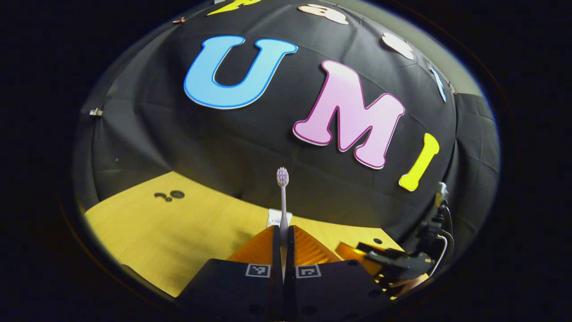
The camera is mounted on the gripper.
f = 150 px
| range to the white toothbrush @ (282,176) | 16 cm |
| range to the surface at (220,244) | 27 cm |
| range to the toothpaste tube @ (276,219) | 27 cm |
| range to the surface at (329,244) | 40 cm |
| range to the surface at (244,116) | 37 cm |
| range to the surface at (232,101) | 34 cm |
